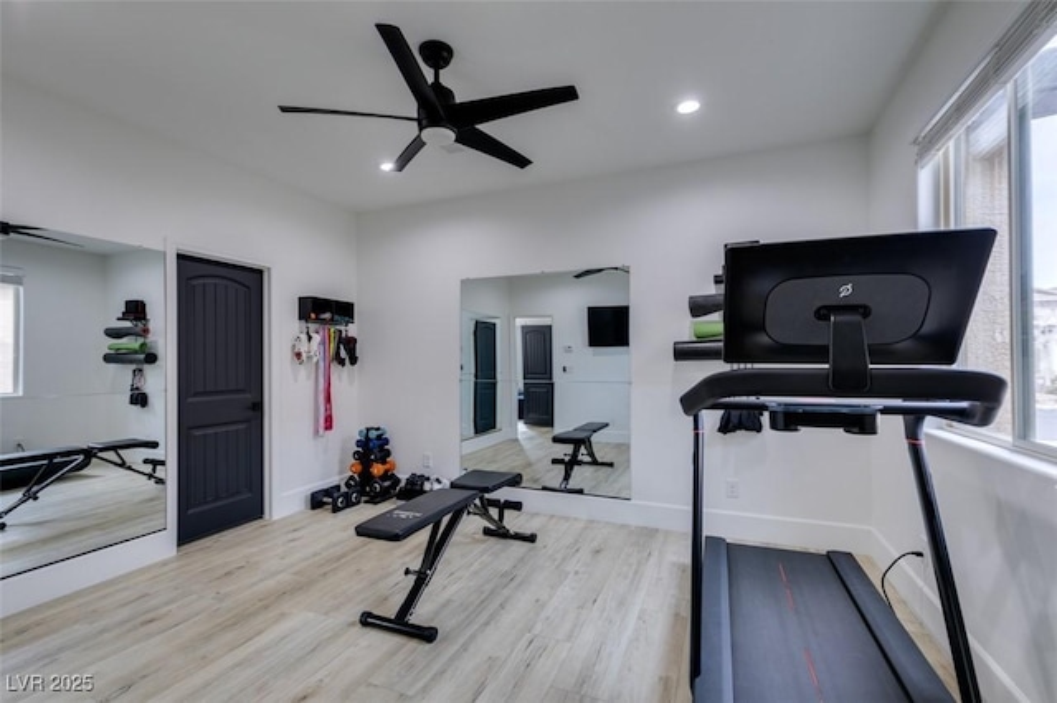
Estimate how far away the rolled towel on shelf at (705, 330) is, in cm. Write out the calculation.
Edges: (691, 330), (723, 329)
Physical size ~ 21.9 cm
Size in the image = sqrt((723 - 691)**2 + (330 - 329)**2) = 32 px
Focal length ~ 460 px
Distance = focal length * physical size / size in the image = 460 * 21.9 / 32 = 314.8 cm
